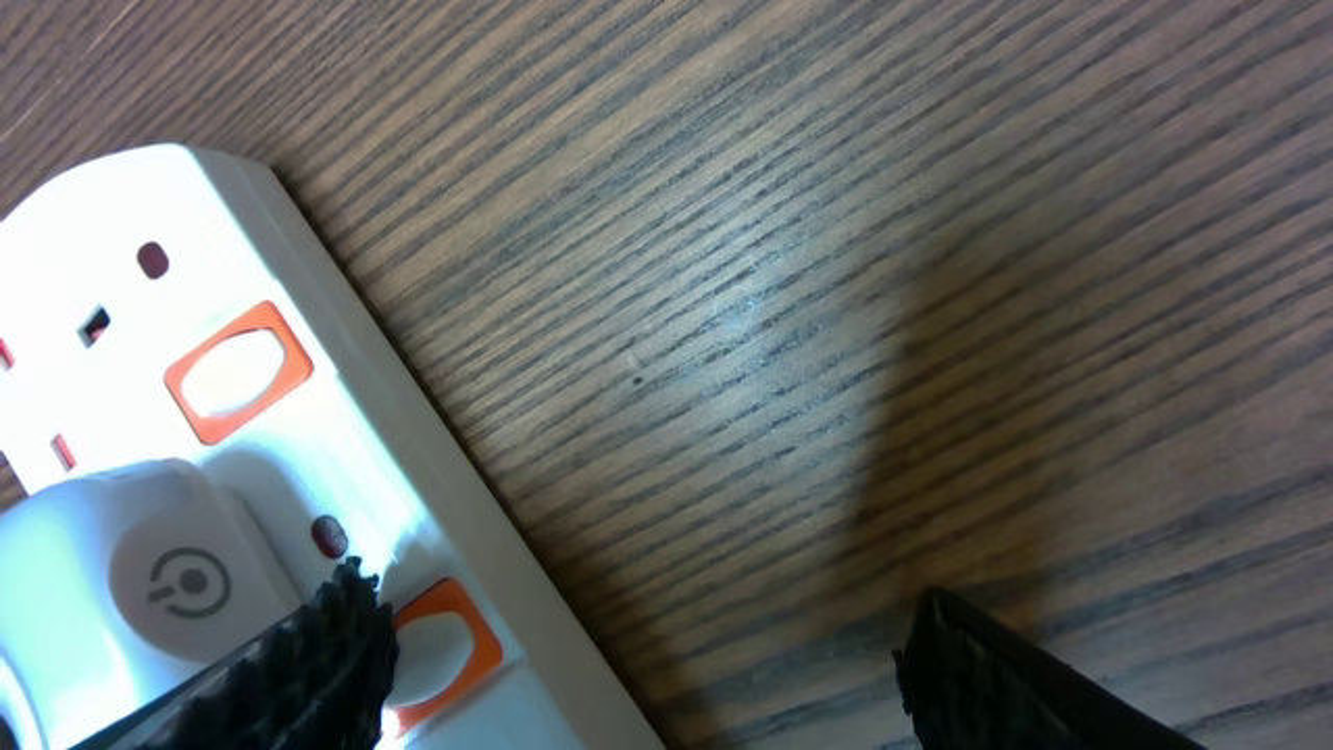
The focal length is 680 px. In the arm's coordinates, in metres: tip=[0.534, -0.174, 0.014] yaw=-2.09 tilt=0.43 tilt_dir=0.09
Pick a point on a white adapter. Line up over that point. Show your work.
White adapter: at (146, 584)
Where the gripper would land: (689, 571)
Gap right in the picture: about -0.053 m
Gap up in the picture: about 0.011 m
Picture right, in the arm's axes = (cos(yaw), sin(yaw)) = (cos(-2.09), sin(-2.09)) = (-0.496, -0.868)
Picture up, in the arm's axes = (-sin(yaw), cos(yaw)) = (0.868, -0.496)
Move = gap right * picture right + gap up * picture up = -0.053 * (-0.496, -0.868) + 0.011 * (0.868, -0.496) = (0.036, 0.041) m
Target = tip + move = (0.534, -0.174) + (0.036, 0.041) = (0.570, -0.133) m
Length of the move = sqrt(0.036^2 + 0.041^2) = 0.055 m
Lined up already (within 0.02 m)? 0.055 >= 0.02, so no
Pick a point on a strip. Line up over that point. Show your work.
Strip: at (315, 273)
Where the gripper would land: (689, 571)
Gap right in the picture: about -0.065 m
Gap up in the picture: about 0.050 m
Picture right, in the arm's axes = (cos(yaw), sin(yaw)) = (cos(-2.09), sin(-2.09)) = (-0.496, -0.868)
Picture up, in the arm's axes = (-sin(yaw), cos(yaw)) = (0.868, -0.496)
Move = gap right * picture right + gap up * picture up = -0.065 * (-0.496, -0.868) + 0.050 * (0.868, -0.496) = (0.076, 0.032) m
Target = tip + move = (0.534, -0.174) + (0.076, 0.032) = (0.610, -0.142) m
Length of the move = sqrt(0.076^2 + 0.032^2) = 0.082 m
Lined up already (within 0.02 m)? 0.082 >= 0.02, so no
